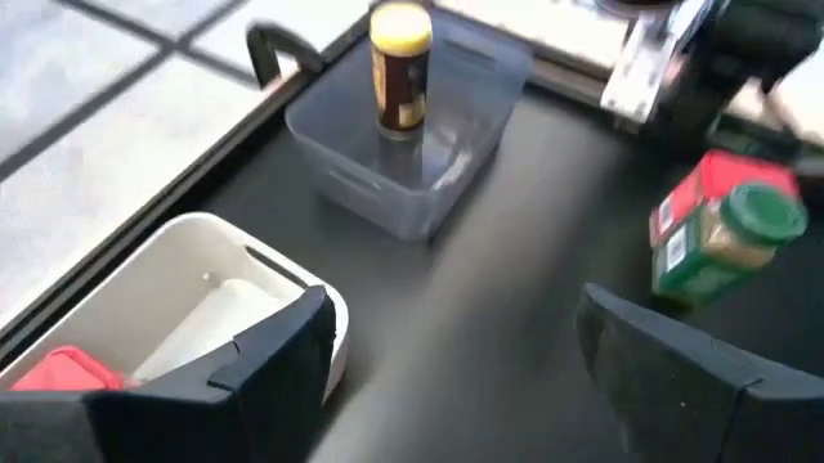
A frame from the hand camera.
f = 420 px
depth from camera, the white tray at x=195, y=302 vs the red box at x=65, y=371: farther
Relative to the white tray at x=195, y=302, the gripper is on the right.
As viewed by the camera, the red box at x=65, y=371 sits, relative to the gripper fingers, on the left.
